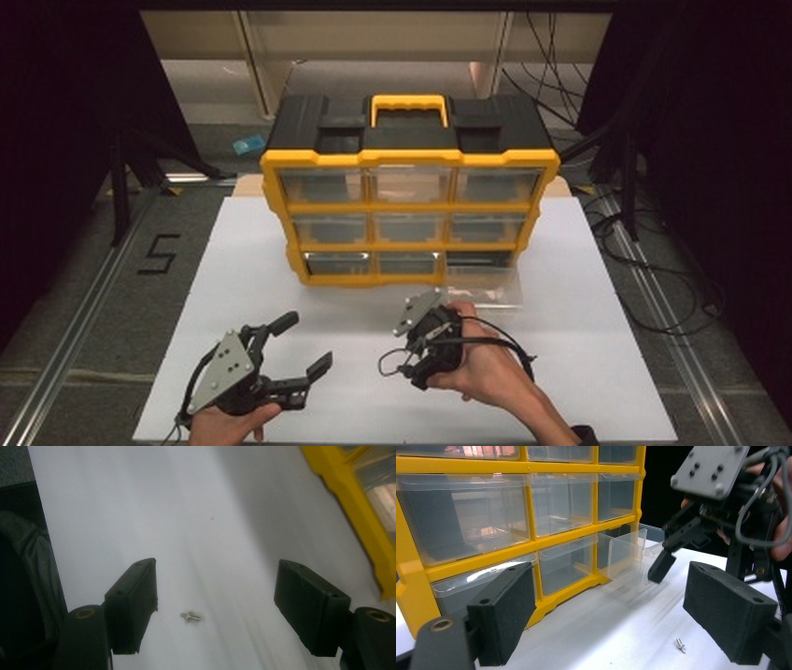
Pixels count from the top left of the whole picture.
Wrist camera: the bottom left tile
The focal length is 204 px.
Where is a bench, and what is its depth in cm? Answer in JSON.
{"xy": [187, 516], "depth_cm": 19.1}
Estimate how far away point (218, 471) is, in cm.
20.4
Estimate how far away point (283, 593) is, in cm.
9.5
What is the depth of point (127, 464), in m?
0.196
